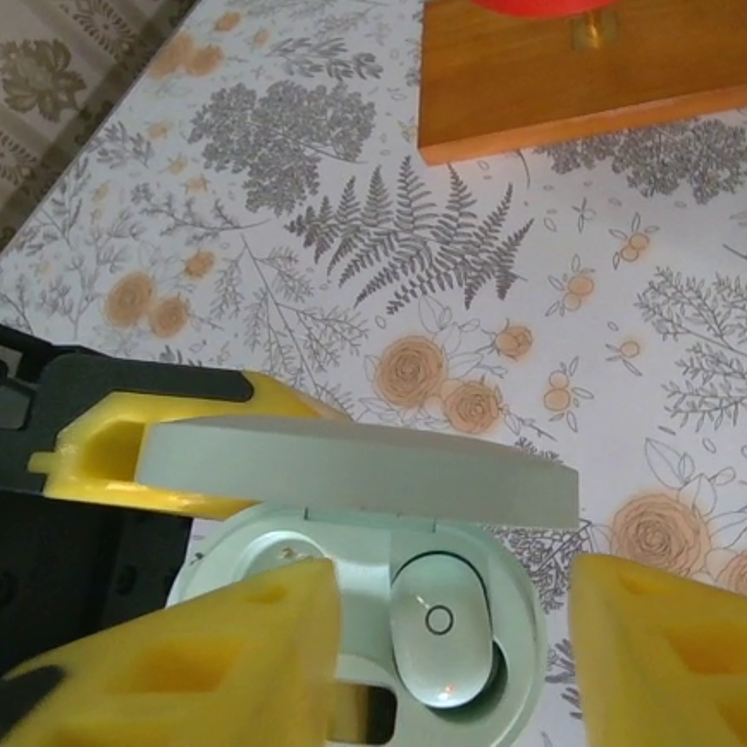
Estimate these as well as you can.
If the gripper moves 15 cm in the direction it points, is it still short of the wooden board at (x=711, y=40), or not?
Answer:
yes
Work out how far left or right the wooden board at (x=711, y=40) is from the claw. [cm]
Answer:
14.2 right
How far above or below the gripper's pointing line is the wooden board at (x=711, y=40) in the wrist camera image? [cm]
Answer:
6.3 up
